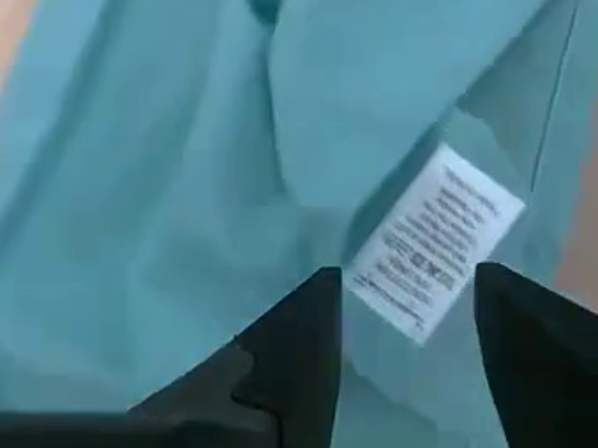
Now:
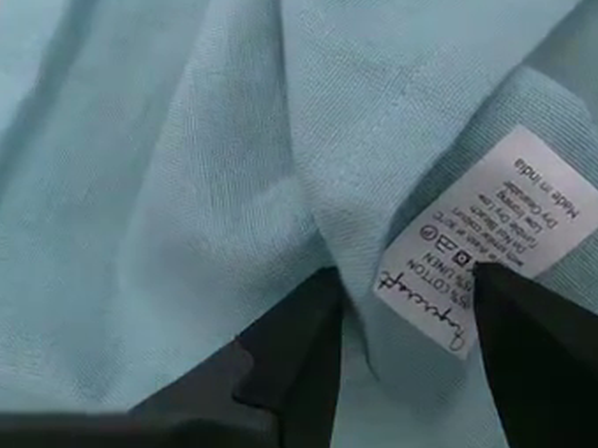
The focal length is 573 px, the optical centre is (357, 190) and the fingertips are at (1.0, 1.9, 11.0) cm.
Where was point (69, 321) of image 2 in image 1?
[95, 320]
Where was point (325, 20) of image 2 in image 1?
[304, 72]
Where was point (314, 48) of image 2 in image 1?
[296, 93]
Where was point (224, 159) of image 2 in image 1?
[228, 180]
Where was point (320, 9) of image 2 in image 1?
[300, 65]
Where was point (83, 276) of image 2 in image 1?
[106, 281]
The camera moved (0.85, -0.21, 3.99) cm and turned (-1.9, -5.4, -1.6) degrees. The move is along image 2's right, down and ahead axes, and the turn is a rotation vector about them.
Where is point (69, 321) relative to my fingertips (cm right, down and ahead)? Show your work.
In image 1: (95, 320)
Lens distortion: small
Without the rotation = (95, 320) rotated by (1.9, 5.4, 1.6) degrees = (156, 289)
Parallax in x = 156 - 69 = 87 px
Pixels from centre = 156 - 357 = -201 px
Depth = (focal length · move right - pixels from centre · move ahead) / parallax = (573 · 0.85 - (-201) · 3.99) / 87 = (487.05 - (-801.99)) / 87 = 1289.04 / 87 = 14.8 cm
Right of the camera = (x - centre x) · depth / focal length = (69 - 357) · 14.8 / 573 = -7.4 cm
Down from the camera = (y - centre y) · depth / focal length = (321 - 190) · 14.8 / 573 = 3.4 cm
Offset = (right, down, depth) - fingertips = (-7.4, 3.4, 14.8) - (1.0, 1.9, 11.0) = (-8.4, 1.5, 3.8) cm
Would the fingertips close on that exact spot? no
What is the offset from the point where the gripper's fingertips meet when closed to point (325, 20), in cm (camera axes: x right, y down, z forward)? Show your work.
In image 1: (304, 72)
Lens distortion: small
Without the rotation = (304, 72) rotated by (1.9, 5.4, 1.6) degrees = (362, 52)
Parallax in x = 362 - 325 = 37 px
Pixels from centre = 362 - 357 = 5 px
Depth = (focal length · move right - pixels from centre · move ahead) / parallax = (573 · 0.85 - 5 · 3.99) / 37 = (487.05 - 19.95) / 37 = 467.1 / 37 = 12.6 cm
Right of the camera = (x - centre x) · depth / focal length = (325 - 357) · 12.6 / 573 = -0.7 cm
Down from the camera = (y - centre y) · depth / focal length = (20 - 190) · 12.6 / 573 = -3.7 cm
Offset = (right, down, depth) - fingertips = (-0.7, -3.7, 12.6) - (1.0, 1.9, 11.0) = (-1.7, -5.6, 1.6) cm
Would the fingertips close on that exact spot? no
